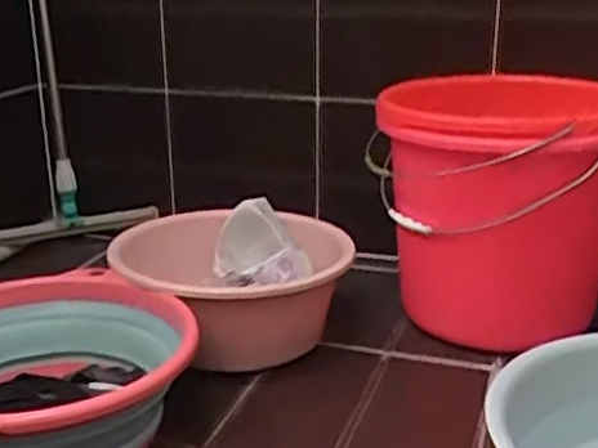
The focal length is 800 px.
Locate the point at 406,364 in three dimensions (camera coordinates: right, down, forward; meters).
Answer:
(0.147, 0.193, 1.101)

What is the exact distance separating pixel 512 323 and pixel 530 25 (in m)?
0.479

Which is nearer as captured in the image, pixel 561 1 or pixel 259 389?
pixel 259 389

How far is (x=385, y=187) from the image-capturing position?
3.911ft

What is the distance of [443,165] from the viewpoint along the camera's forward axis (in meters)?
1.013

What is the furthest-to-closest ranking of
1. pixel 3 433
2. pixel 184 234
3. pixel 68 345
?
pixel 184 234 > pixel 68 345 > pixel 3 433

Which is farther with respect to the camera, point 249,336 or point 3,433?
point 249,336

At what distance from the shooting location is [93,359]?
1.026 m

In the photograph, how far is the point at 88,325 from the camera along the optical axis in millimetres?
1035

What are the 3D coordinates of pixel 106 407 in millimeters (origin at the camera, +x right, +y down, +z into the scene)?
(-185, 176, 762)

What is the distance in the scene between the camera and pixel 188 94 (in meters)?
1.500

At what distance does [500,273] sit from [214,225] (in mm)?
448

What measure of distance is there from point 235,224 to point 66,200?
453 mm

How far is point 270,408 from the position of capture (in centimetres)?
102.1

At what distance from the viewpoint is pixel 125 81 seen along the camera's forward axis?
5.126 feet

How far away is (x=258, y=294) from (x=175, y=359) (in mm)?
197

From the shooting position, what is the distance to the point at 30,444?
0.747 m

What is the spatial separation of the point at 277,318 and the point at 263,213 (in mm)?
257

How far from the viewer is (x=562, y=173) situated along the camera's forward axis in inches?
38.92

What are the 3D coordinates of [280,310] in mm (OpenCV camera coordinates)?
(-25, 115, 1052)

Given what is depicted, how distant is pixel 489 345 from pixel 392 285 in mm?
258

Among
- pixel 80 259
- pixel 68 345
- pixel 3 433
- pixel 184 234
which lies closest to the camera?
pixel 3 433

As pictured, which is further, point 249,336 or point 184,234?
point 184,234
